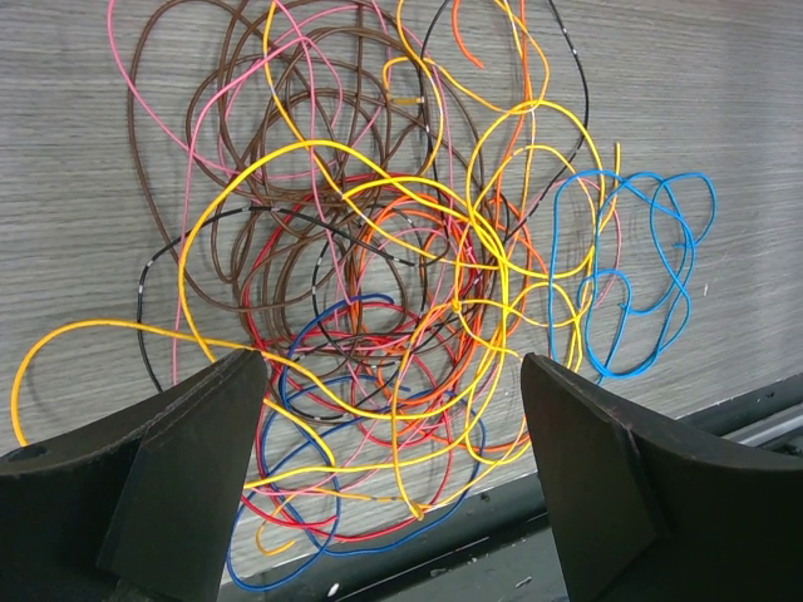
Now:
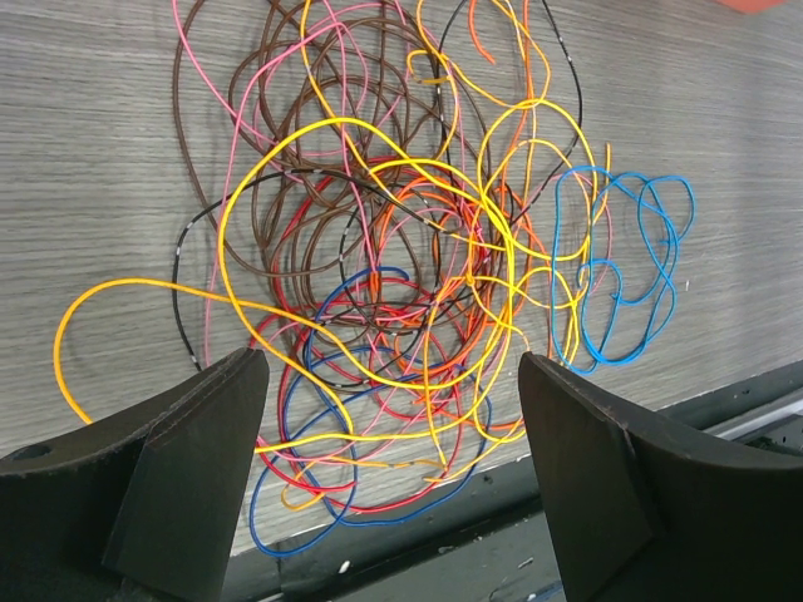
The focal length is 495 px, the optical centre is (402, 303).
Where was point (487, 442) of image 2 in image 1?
[481, 465]
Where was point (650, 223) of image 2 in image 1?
[665, 226]
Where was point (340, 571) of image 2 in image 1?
[329, 594]
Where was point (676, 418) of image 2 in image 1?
[692, 426]
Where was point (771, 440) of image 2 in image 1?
[795, 449]
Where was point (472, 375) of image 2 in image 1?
[463, 399]
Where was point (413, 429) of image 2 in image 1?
[401, 455]
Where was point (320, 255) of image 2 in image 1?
[296, 282]
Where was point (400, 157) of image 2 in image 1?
[380, 176]
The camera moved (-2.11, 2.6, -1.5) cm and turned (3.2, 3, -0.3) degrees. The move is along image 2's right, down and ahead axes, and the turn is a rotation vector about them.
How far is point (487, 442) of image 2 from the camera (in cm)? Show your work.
Match in image 1: (481, 465)
Lens distortion: small
Without the rotation = (481, 465) rotated by (-3.2, -3, 0.3) degrees = (455, 495)
Shift in y = 495 - 442 = 53 px
Pixels from centre = 495 - 303 = 192 px
Depth = (focal length × move down - pixels from centre × move ahead) / shift = (495 × 2.6 - 192 × (-1.5)) / 53 = (1287 - (-288)) / 53 = 1575 / 53 = 29.7 cm
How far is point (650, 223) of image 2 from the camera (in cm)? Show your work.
Match in image 1: (665, 226)
Lens distortion: small
Without the rotation = (665, 226) rotated by (-3.2, -3, 0.3) degrees = (631, 257)
Shift in y = 257 - 223 = 34 px
Pixels from centre = 257 - 303 = -46 px
Depth = (focal length × move down - pixels from centre × move ahead) / shift = (495 × 2.6 - (-46) × (-1.5)) / 34 = (1287 - 69) / 34 = 1218 / 34 = 35.8 cm
